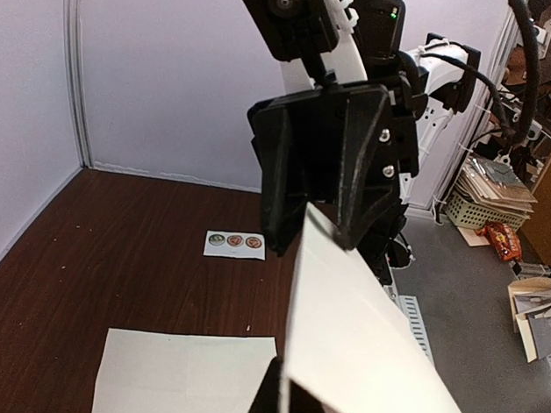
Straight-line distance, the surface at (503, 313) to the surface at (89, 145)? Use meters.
About 1.141 m.

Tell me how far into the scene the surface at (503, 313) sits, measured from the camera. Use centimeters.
48.9 cm or so.

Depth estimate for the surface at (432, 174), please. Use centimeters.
The depth is 71.4 cm.

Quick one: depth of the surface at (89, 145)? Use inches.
Its depth is about 28.6 in.

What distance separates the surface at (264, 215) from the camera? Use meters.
Looks like 0.122 m.

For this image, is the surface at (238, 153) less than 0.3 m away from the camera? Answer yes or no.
no

